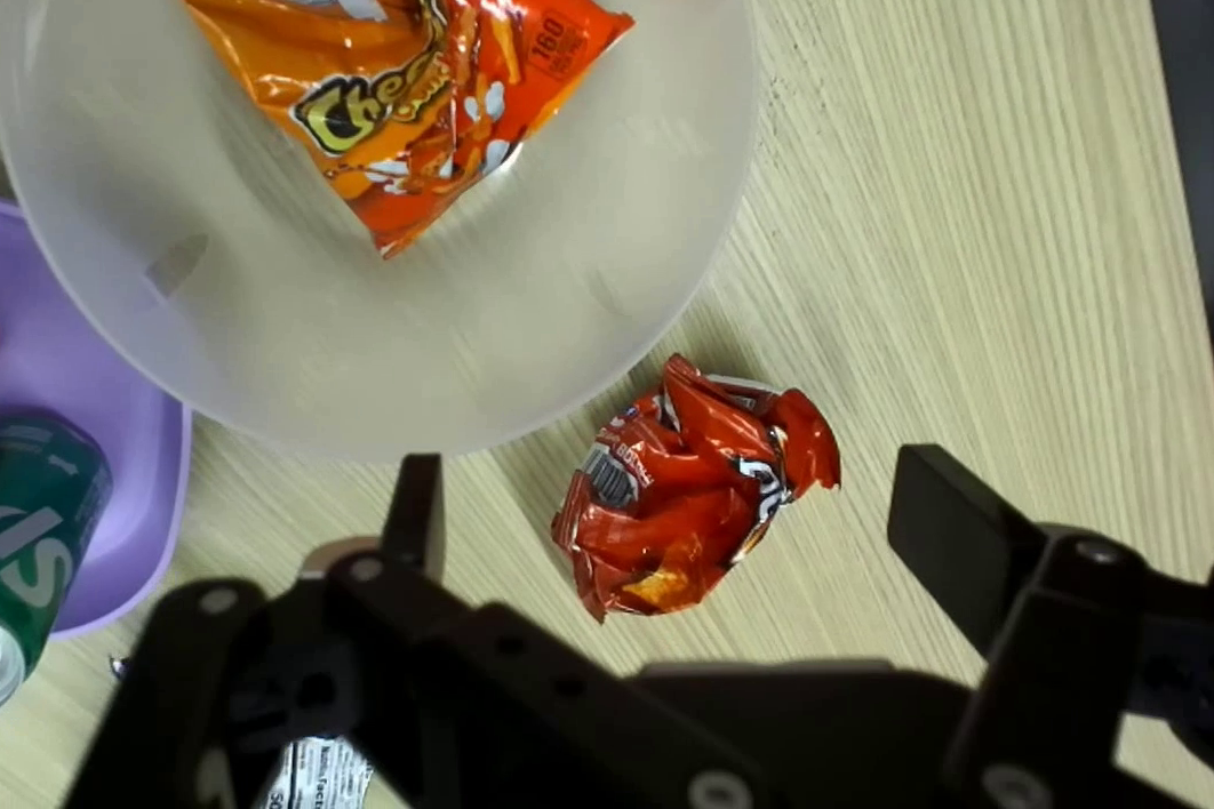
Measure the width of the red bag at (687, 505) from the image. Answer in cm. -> 7.6cm wide.
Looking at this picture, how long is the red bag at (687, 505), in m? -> 0.117m end to end.
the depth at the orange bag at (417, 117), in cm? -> Somewhere near 25.5cm.
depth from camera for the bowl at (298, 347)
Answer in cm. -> Close to 28.6cm.
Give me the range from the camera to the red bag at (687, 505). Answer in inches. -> It's roughly 13.3in from the lens.
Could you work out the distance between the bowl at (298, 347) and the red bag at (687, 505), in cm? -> Around 16.4cm.
